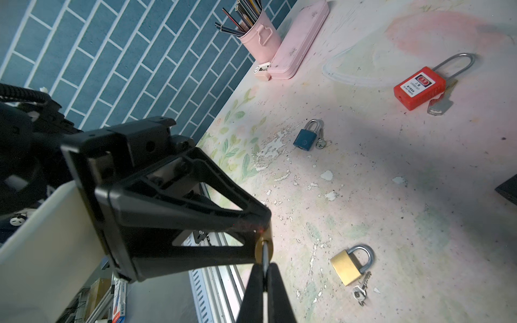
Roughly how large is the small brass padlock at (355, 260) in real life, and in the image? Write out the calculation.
Real span: about 5.4 cm
Edges: (337, 273), (372, 250)
Apparent span = sqrt((372 - 337)^2 + (273 - 250)^2) = 42 px
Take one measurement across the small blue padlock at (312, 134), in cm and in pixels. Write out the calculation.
Real span: about 5.0 cm
Edges: (296, 137), (322, 133)
Apparent span = sqrt((322 - 296)^2 + (137 - 133)^2) = 26 px
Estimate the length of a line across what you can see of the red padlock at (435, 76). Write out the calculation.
Real span: about 3.8 cm
Edges: (429, 67), (444, 90)
Apparent span = sqrt((444 - 429)^2 + (90 - 67)^2) = 27 px
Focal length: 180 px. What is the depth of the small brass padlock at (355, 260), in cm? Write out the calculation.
Depth = focal length * real span / apparent span = 180 * 5.4 / 42 = 23.1 cm
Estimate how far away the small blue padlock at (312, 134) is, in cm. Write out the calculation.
Depth = focal length * real span / apparent span = 180 * 5.0 / 26 = 34.6 cm
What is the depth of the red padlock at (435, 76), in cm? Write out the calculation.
Depth = focal length * real span / apparent span = 180 * 3.8 / 27 = 25.3 cm
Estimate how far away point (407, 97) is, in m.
0.26
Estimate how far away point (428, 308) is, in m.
0.19
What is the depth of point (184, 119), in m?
0.69
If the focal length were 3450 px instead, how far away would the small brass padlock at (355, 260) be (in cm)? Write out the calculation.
Depth = focal length * real span / apparent span = 3450 * 5.4 / 42 = 443.6 cm
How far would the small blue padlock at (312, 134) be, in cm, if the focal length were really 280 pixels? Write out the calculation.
Depth = focal length * real span / apparent span = 280 * 5.0 / 26 = 53.8 cm
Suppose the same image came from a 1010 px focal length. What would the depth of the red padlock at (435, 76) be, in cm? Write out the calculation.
Depth = focal length * real span / apparent span = 1010 * 3.8 / 27 = 142.1 cm
